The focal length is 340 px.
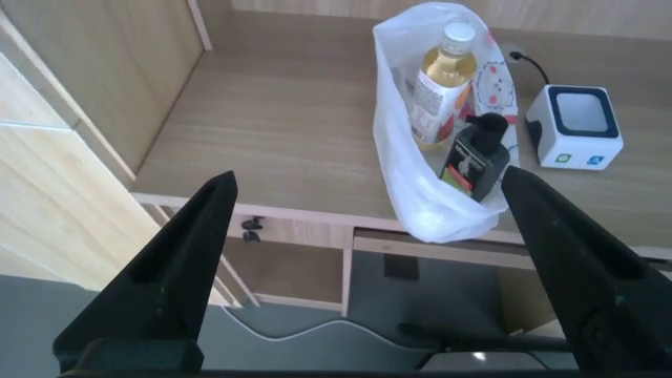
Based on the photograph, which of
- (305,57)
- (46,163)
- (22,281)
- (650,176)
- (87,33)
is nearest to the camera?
(87,33)

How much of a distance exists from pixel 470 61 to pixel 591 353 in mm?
389

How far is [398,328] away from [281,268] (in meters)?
0.387

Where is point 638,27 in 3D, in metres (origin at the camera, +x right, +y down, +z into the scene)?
(0.577, -0.317, 0.653)

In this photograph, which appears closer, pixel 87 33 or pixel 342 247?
pixel 87 33

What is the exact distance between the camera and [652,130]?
54.2cm

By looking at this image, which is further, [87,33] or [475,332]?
[475,332]

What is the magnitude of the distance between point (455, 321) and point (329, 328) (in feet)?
1.236

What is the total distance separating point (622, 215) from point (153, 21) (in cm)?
69.6

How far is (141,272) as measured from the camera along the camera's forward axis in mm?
85

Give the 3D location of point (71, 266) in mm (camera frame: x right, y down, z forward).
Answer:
(-676, 183, 889)

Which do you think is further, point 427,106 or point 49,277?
point 49,277

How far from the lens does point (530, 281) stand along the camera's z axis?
0.906m

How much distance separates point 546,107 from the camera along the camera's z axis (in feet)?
1.581

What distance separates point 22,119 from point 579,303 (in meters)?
0.513

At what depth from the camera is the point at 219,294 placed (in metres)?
0.905

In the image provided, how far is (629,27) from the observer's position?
654 millimetres

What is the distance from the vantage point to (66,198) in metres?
0.539

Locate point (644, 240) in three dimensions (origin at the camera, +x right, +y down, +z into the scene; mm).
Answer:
(396, 58, 439)

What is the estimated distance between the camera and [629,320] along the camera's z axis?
73 millimetres

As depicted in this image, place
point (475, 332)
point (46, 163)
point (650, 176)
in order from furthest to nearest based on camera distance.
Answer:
point (475, 332)
point (650, 176)
point (46, 163)

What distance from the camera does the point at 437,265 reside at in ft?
3.722

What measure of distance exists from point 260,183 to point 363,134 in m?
0.170
